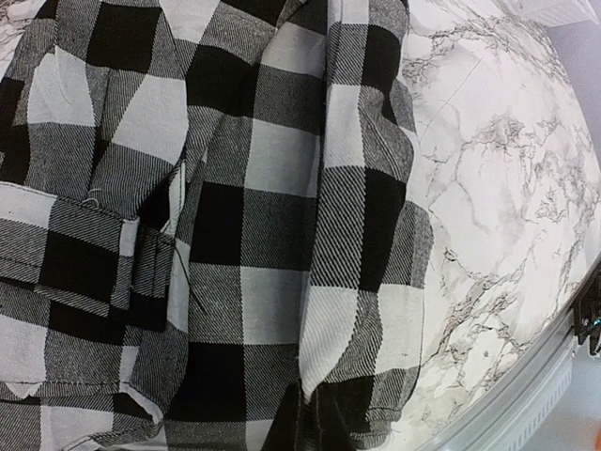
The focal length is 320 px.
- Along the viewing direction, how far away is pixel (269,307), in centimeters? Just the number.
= 14.8
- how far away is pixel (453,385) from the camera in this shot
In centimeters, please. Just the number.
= 20.1
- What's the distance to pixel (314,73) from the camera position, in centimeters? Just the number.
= 17.1
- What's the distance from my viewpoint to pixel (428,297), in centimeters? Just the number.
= 19.8
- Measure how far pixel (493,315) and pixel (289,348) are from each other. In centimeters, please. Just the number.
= 18.0
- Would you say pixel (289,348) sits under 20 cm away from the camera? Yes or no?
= Yes.
